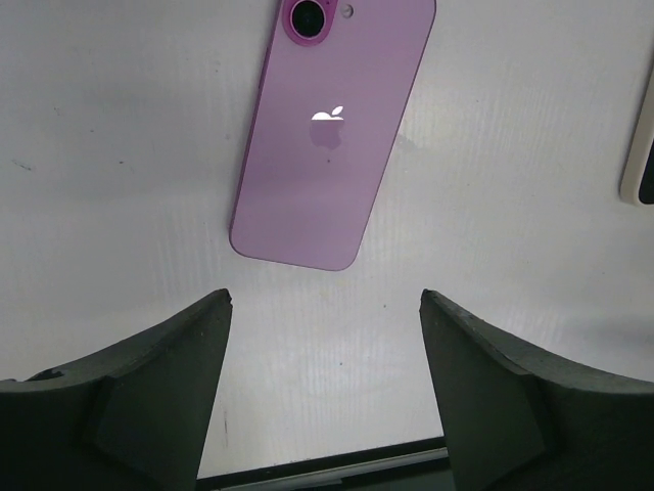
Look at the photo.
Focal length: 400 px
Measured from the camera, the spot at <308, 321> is 9.4 in away.
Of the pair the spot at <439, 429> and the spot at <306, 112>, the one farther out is the spot at <439, 429>.
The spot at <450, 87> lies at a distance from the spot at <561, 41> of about 2.5 in.
